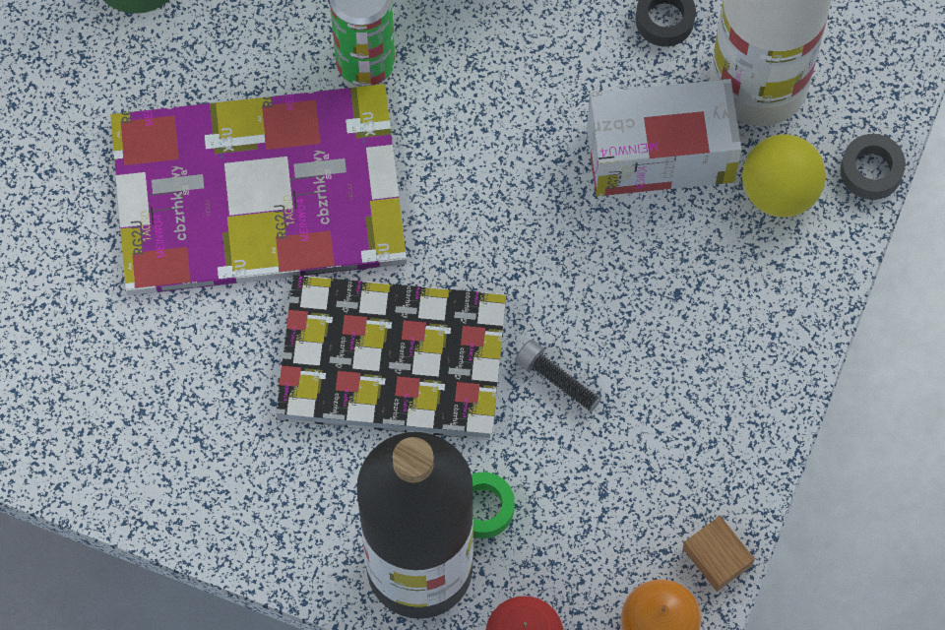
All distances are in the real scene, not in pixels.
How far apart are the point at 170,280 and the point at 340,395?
180 mm

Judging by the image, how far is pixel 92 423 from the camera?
98.42 inches

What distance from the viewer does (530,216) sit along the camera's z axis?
8.412ft

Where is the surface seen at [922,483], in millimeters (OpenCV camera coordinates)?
(481, 180, 3166)

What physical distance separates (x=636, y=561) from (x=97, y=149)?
0.593 m

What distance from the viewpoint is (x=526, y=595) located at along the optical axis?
8.038 ft

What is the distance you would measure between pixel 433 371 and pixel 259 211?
21.1 centimetres

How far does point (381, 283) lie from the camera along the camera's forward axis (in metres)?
2.524

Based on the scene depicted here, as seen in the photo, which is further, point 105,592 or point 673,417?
point 105,592

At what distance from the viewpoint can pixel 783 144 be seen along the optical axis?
2514mm

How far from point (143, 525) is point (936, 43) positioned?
81.4cm

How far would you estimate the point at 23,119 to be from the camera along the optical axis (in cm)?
259.4

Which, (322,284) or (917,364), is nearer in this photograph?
(322,284)

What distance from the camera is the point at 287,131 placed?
8.452 feet

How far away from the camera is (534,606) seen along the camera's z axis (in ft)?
7.844

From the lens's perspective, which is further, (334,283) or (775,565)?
(775,565)

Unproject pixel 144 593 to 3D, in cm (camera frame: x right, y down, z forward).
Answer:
(-34.6, 29.3, 312.5)
